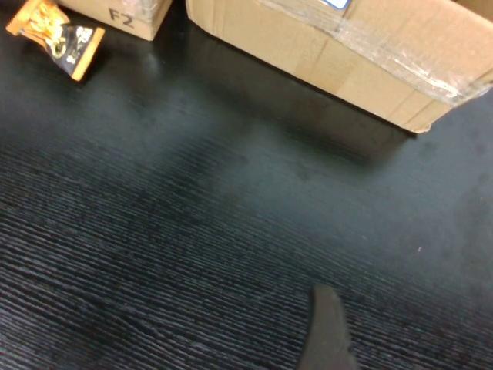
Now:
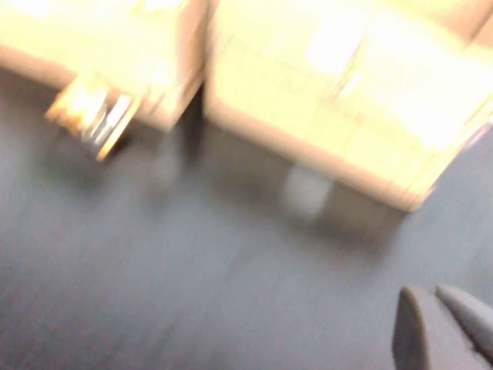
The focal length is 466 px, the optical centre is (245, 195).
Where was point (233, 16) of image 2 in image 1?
out of view
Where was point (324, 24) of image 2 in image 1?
out of view
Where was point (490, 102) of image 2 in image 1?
out of view
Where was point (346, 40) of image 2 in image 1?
out of view
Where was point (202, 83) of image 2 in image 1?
out of view
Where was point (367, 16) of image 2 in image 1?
out of view
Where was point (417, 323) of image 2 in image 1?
on the gripper
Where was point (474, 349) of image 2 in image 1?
on the gripper
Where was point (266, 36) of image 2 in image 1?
out of view
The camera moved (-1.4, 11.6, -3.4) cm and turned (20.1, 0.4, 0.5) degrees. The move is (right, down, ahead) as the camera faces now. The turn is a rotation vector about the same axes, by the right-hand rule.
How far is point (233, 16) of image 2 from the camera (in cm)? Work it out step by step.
Match in image 1: out of view, so can't triangulate
Depth ≈ 47.0 cm
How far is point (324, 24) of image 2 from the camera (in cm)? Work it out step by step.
Match in image 1: out of view, so can't triangulate
Depth ≈ 42.8 cm
